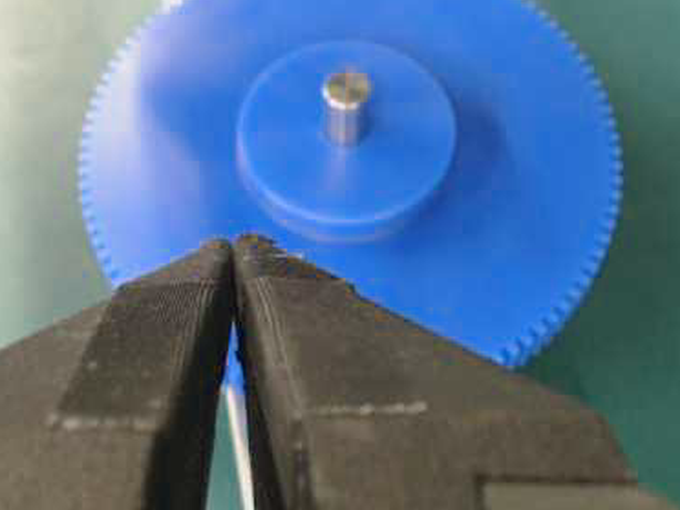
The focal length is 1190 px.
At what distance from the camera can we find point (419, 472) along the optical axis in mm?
78

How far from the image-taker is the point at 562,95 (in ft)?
1.13

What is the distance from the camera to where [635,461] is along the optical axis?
1.144ft

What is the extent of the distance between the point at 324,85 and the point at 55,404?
0.768 feet

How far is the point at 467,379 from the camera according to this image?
0.309ft

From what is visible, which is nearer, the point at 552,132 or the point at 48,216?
the point at 552,132

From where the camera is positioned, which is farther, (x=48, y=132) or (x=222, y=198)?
(x=48, y=132)

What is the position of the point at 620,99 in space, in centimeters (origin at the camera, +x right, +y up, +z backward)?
(9.4, 5.2, -40.7)

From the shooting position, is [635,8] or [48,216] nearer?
[48,216]

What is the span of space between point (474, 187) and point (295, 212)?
0.05 m

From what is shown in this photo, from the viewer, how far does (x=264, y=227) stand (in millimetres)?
326

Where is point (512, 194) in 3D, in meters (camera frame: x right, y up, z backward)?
(0.047, 0.017, -0.330)

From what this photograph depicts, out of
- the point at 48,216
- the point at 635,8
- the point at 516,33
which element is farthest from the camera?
the point at 635,8

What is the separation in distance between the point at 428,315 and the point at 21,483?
24.4 cm

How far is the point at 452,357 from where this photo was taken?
102 mm

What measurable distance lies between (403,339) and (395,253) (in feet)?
0.70

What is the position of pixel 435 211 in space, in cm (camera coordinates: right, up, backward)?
(2.6, 1.2, -32.7)

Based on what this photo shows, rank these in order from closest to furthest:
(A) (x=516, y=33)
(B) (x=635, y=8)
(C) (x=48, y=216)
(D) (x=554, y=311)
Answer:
(D) (x=554, y=311), (A) (x=516, y=33), (C) (x=48, y=216), (B) (x=635, y=8)

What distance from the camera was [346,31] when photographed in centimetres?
35.5

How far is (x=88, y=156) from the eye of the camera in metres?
0.33

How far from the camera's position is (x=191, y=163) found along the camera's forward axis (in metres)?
0.33

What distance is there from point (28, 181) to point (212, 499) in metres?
0.13

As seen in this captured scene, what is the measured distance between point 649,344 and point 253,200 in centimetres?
13.0
